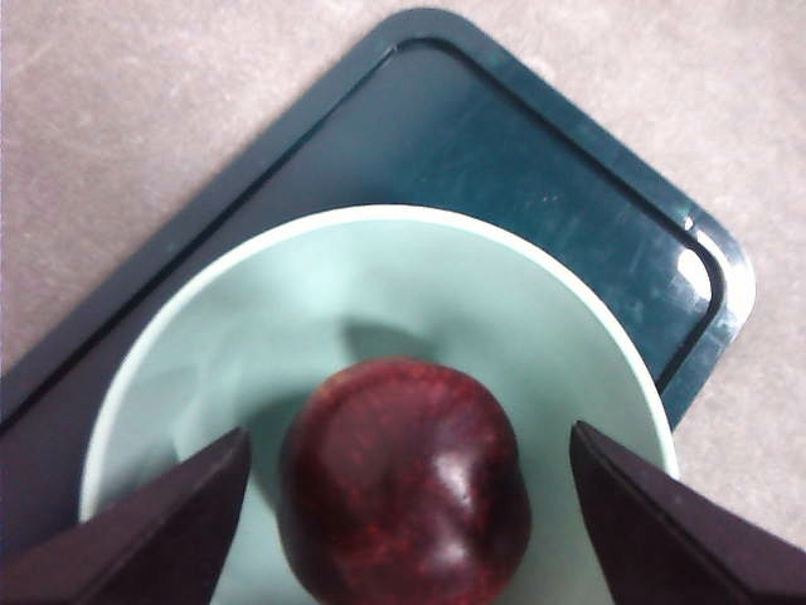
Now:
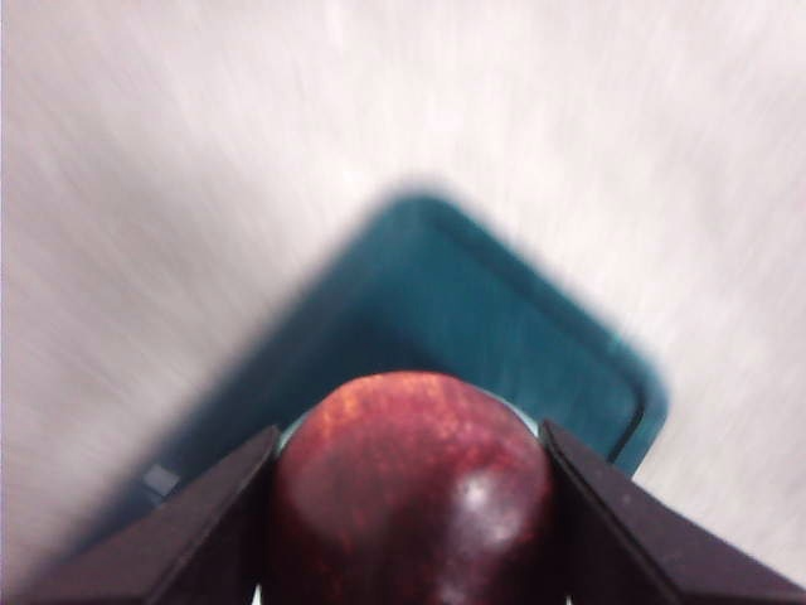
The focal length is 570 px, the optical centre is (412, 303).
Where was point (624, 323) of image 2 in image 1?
[691, 191]
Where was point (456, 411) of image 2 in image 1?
moved
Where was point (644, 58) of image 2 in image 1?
out of view
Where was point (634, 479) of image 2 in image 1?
[702, 391]
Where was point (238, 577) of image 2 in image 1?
on the gripper
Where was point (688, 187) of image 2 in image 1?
[770, 25]
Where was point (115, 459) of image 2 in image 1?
out of view
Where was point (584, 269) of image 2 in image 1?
[641, 120]
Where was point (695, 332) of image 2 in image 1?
[782, 206]
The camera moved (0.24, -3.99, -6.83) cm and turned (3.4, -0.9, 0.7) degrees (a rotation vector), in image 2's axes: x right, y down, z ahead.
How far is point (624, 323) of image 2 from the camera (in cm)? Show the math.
Same point in image 1: (691, 191)
Lens distortion: small
Corrected for the turn = (691, 191) rotated by (-3.4, 0.9, -0.7) degrees = (698, 222)
Disparity in y = 222 − 323 = -101 px
Pixels from centre = 222 − 303 = -81 px
Depth = (focal length × move down − pixels from centre × move ahead) / disparity = (570 × (-3.99) − (-81) × (-6.83)) / (-101) = (-2274.3 − 553.23) / (-101) = -2827.53 / (-101) = 28.0 cm
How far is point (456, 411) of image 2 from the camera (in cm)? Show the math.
Same point in image 1: it moved, so can't triangulate
Depth by eye ≈ 9.8 cm
